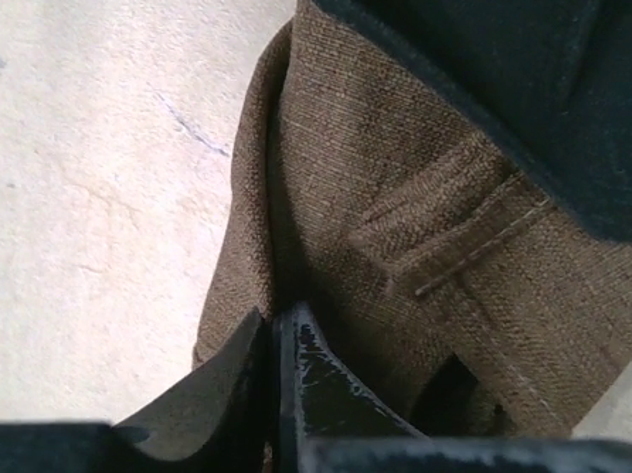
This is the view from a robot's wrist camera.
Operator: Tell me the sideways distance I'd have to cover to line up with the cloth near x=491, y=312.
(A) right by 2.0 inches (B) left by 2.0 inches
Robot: A
